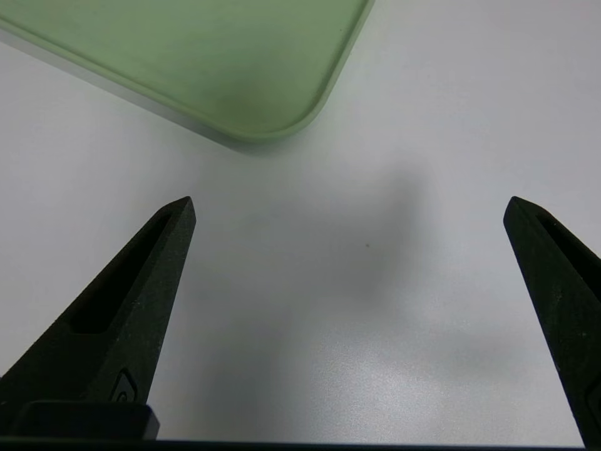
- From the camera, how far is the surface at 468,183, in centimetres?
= 20.3
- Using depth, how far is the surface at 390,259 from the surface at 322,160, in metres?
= 0.059
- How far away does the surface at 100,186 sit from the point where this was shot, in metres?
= 0.196
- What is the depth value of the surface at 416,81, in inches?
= 8.2
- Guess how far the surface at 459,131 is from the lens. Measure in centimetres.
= 20.7
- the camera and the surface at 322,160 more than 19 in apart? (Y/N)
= N.
